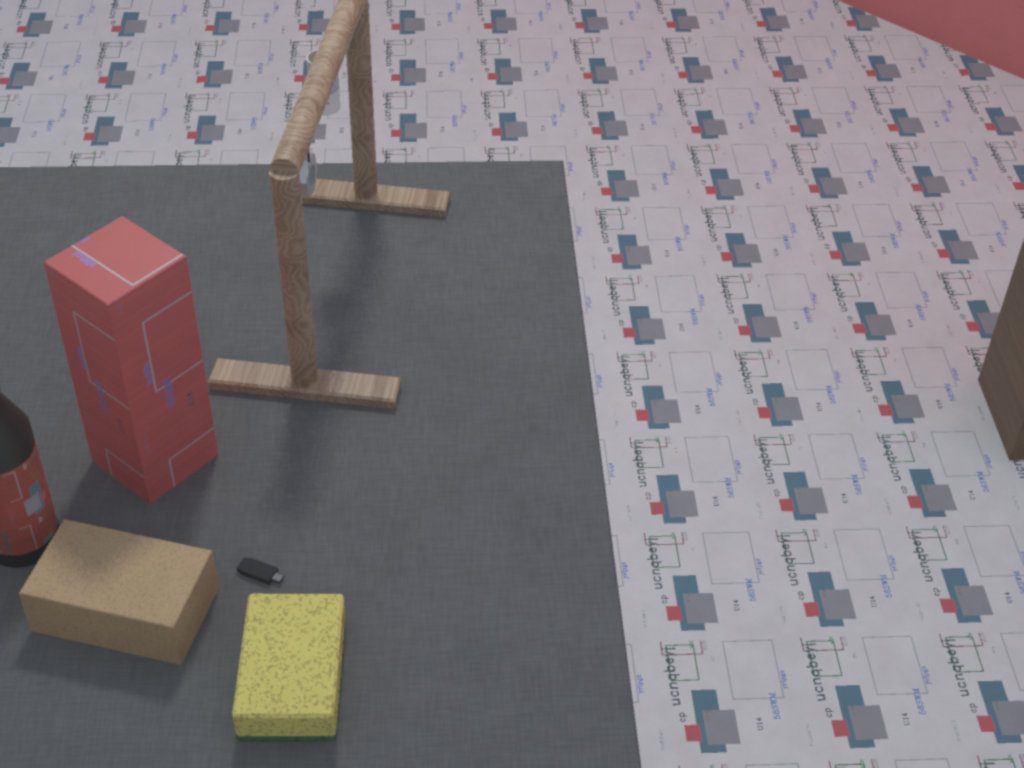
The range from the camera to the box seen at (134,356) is 1.108 meters.
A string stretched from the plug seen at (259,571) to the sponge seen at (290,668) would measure 0.115 meters.
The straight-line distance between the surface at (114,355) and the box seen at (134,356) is 0.015 meters.
